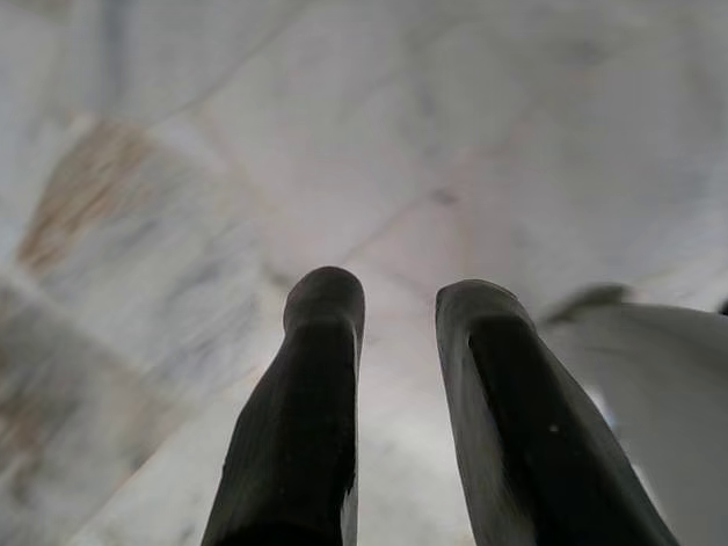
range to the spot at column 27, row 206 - 31 inches
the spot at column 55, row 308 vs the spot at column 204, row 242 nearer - the spot at column 204, row 242
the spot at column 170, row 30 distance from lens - 30 inches
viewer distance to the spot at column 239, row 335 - 27 inches
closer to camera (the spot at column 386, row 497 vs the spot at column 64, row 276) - the spot at column 386, row 497
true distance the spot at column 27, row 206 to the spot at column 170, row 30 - 15 inches
